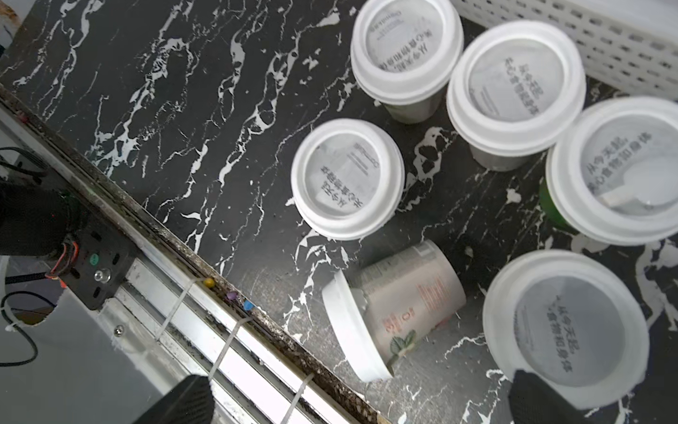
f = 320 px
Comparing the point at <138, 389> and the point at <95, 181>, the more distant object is the point at <95, 181>.
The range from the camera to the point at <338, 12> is 30.1 centimetres.
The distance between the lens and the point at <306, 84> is 29.9 centimetres.
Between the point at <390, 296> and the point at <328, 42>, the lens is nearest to the point at <390, 296>.
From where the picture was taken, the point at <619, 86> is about 21.1 centimetres away.
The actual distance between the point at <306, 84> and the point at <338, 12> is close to 7.2 centimetres.
